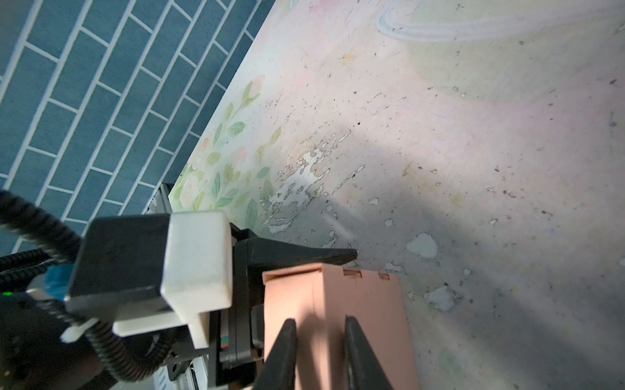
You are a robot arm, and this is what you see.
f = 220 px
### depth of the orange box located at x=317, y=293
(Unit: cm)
~9 cm

